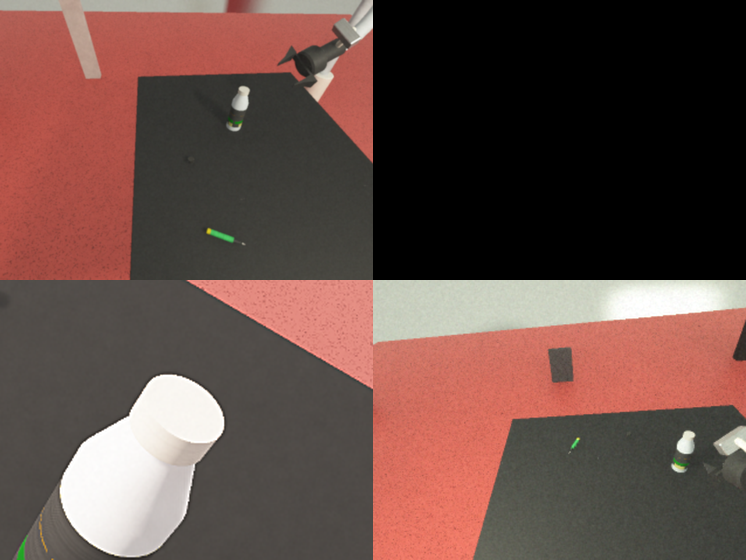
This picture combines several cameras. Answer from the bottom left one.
The segment joining the bottle at x=107, y=516 and the spot at x=35, y=532 has a length of 2.1 inches.
The camera sees the bottle at x=107, y=516 at a depth of 9.9 inches.
The distance from the camera to the spot at x=242, y=323 is 22.6 inches.
The range from the camera to the spot at x=22, y=464 is 14.9 inches.
Measured from the camera, the spot at x=240, y=404 is 19.8 inches away.
The spot at x=35, y=532 appears at a camera distance of 11.4 inches.
